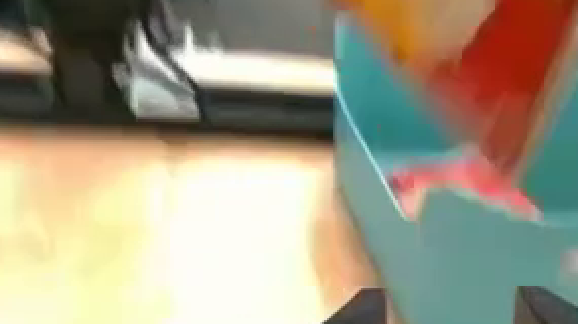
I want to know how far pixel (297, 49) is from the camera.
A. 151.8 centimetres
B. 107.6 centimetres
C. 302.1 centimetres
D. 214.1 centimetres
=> C
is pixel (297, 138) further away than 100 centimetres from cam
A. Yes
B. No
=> B
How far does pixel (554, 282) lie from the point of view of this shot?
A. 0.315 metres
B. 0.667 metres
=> A
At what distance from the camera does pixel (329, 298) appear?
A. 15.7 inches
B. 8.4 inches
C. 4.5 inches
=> A
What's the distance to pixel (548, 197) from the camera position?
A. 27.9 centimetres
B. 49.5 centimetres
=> B
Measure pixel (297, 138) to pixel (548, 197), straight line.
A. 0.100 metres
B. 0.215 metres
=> B
